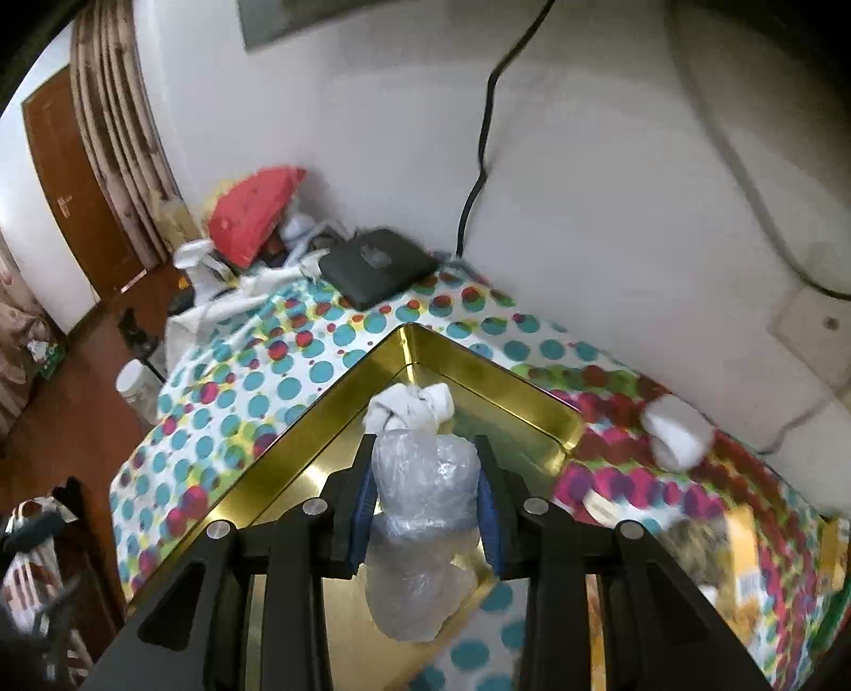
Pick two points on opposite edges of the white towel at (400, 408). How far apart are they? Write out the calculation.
Actual size: about 5.9 cm
Opposite edges: (367, 408), (453, 408)
Apparent size = 453 - 367 = 86 px
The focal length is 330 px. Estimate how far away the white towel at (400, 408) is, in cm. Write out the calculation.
Distance from the camera = focal length * actual size / apparent size = 330 * 5.9 / 86 = 22.6 cm
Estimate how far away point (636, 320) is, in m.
0.24
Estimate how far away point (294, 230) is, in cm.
44.9
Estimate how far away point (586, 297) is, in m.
0.27
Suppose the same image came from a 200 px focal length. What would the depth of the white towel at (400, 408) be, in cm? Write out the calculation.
Distance from the camera = focal length * actual size / apparent size = 200 * 5.9 / 86 = 13.7 cm
